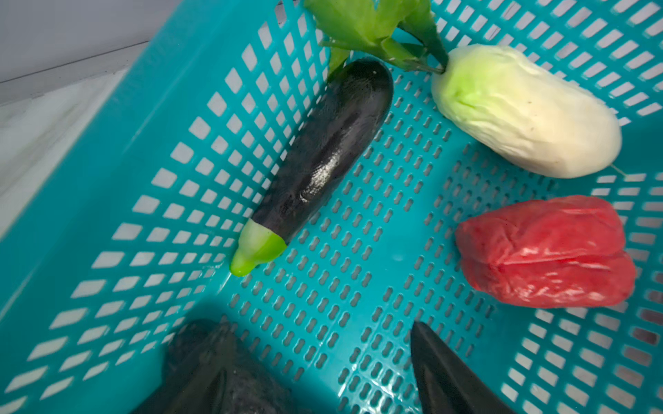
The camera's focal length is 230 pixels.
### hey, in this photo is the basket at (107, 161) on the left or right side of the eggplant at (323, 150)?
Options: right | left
left

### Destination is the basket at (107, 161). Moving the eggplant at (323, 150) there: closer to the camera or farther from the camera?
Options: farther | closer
closer

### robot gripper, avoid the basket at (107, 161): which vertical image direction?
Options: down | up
down

